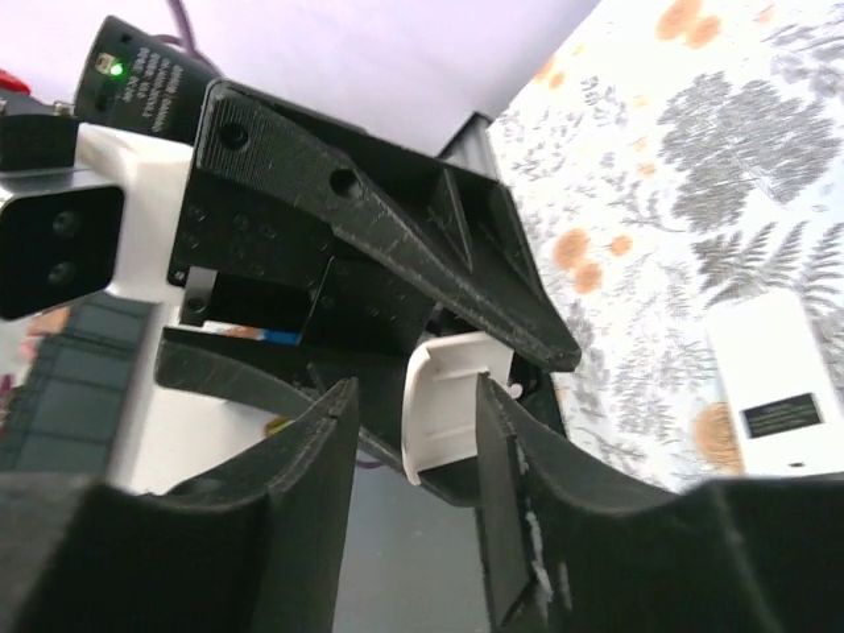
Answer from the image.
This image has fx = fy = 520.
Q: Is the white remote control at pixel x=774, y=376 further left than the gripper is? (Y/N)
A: N
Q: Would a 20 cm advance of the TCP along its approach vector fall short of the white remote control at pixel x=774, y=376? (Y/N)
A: N
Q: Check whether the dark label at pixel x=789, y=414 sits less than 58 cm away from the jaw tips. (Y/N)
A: Y
